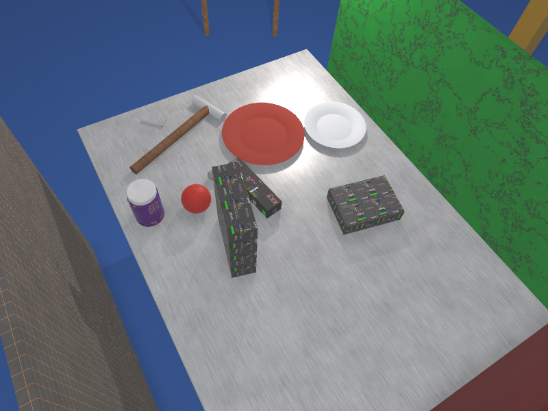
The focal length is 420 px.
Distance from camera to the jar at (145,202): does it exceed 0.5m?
Yes

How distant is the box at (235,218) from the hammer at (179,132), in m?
0.455m

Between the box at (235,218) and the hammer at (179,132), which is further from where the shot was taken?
The hammer

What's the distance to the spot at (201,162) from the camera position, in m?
1.134m

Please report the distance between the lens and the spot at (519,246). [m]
1.110m

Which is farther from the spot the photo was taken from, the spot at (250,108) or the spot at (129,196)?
The spot at (250,108)

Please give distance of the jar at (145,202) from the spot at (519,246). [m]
0.950m

